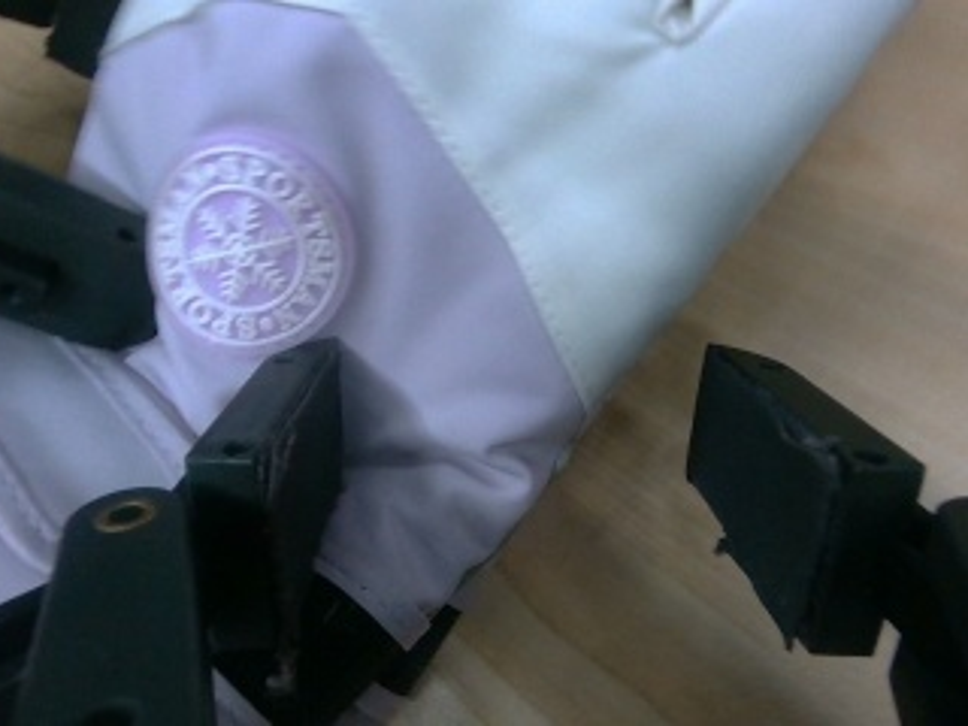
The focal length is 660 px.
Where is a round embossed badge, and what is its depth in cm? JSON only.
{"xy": [252, 231], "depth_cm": 10.2}
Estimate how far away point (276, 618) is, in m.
0.07
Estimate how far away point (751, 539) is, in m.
0.08
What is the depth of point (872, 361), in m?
0.12
